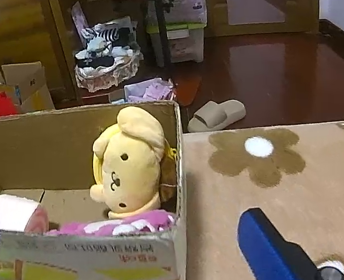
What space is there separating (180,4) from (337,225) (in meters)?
1.30

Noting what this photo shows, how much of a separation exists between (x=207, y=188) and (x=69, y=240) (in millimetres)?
190

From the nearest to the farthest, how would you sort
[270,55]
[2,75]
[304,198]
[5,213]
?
[5,213], [304,198], [2,75], [270,55]

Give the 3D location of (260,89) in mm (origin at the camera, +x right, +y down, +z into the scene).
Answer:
(419, -228, 1388)

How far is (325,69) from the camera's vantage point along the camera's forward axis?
4.928ft

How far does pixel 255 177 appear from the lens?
33.6 cm

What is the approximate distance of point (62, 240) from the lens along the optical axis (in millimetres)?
174

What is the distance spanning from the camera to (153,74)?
1.46 metres

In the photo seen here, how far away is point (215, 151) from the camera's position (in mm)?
378

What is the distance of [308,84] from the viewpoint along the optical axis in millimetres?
1397

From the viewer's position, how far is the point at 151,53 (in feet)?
5.12

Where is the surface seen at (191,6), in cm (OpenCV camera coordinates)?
(11.0, -62.8, 136.6)

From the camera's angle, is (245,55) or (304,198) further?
(245,55)

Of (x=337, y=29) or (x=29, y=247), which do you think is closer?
(x=29, y=247)

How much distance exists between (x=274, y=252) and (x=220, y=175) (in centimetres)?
26.0

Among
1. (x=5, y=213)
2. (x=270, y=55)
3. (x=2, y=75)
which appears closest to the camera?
(x=5, y=213)

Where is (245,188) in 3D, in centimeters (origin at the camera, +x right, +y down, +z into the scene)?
(8.1, 5.3, 32.6)

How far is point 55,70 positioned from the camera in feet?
4.48

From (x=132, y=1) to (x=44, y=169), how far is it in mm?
1292

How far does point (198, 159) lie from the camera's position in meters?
0.37

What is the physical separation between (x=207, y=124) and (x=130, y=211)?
827mm

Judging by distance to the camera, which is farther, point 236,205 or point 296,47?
point 296,47

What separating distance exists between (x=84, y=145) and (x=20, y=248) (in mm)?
143
